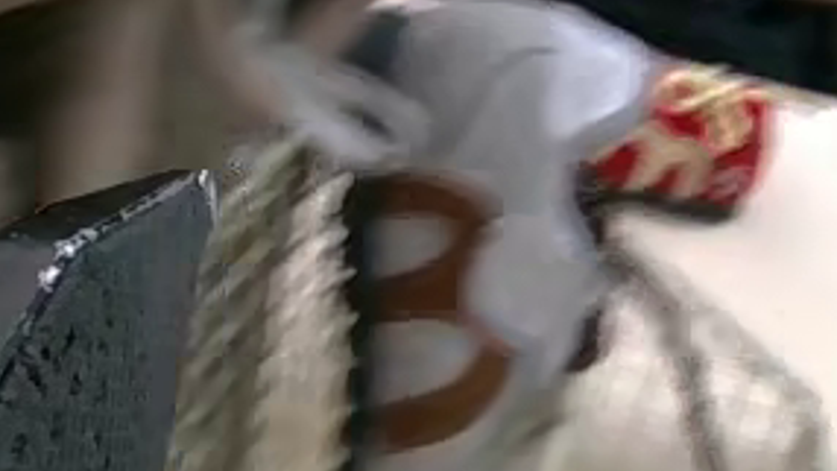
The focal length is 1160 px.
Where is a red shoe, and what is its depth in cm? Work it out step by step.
Pixel: (695, 153)
Edge pixels: (665, 210), (705, 69)
Apparent span = √((705 - 665)² + (210 - 69)²) = 147 px
Physical span ≈ 7.9 cm
Distance from the camera = focal length × physical span / apparent span = 1160 × 7.9 / 147 = 62.3 cm
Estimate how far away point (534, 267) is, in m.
0.24
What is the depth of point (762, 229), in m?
0.62
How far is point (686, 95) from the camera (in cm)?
61.9
